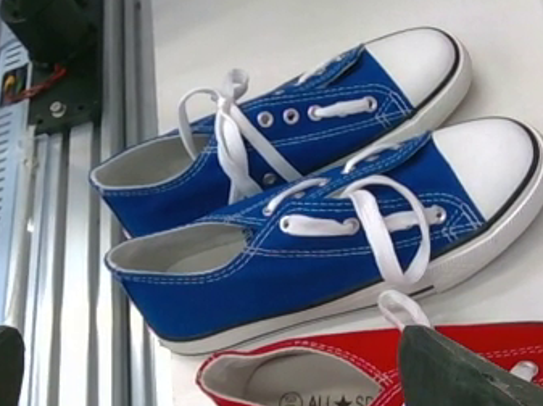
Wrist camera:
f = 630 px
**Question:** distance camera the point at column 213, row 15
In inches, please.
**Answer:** About 22.3 inches

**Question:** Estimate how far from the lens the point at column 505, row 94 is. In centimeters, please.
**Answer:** About 43.1 centimeters

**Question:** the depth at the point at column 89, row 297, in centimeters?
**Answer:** About 43.5 centimeters

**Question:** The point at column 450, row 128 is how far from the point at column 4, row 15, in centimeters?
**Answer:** About 38.4 centimeters

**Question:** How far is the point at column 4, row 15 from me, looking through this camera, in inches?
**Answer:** About 21.1 inches

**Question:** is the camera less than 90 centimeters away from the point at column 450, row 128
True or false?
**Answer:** True

